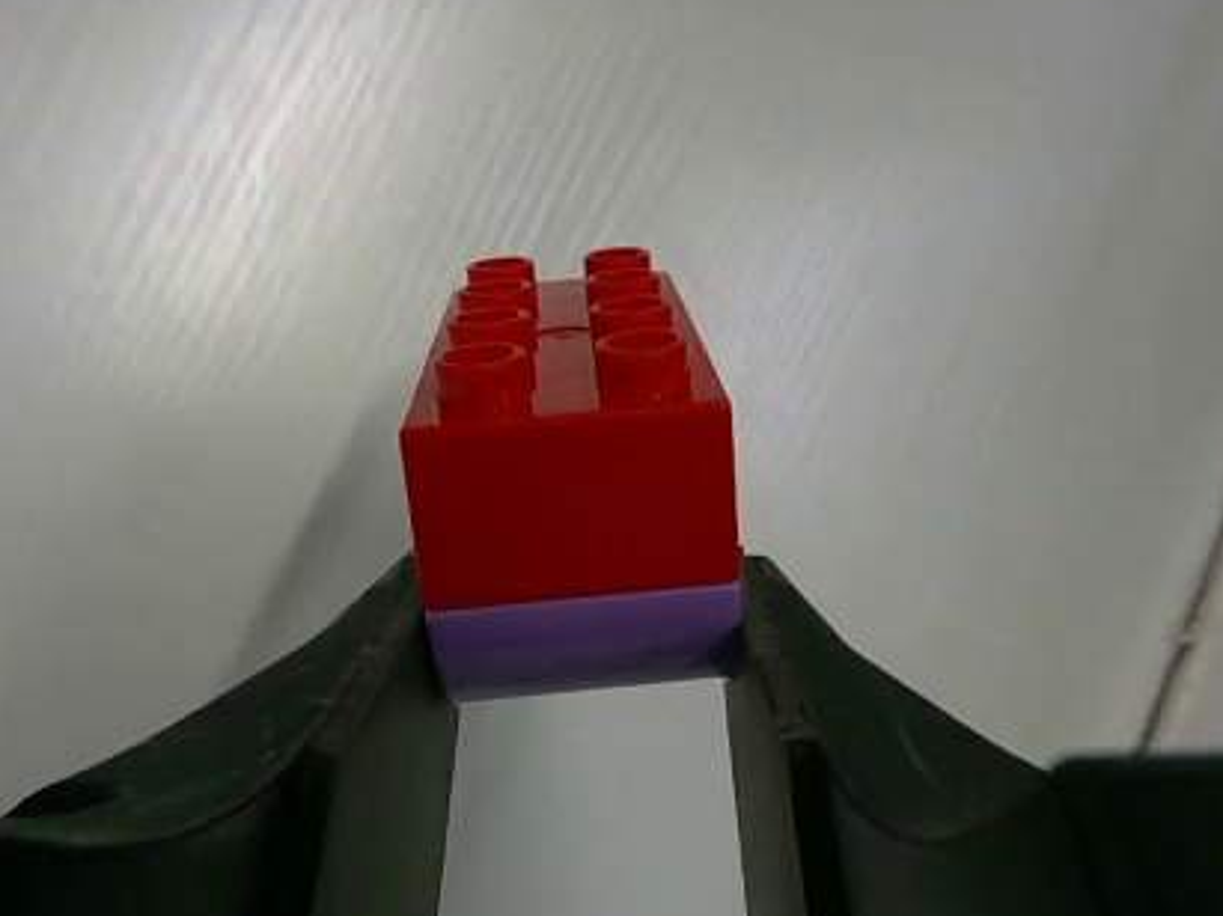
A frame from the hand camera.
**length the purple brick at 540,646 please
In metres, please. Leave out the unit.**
0.03

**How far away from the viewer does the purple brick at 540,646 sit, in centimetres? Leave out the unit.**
12

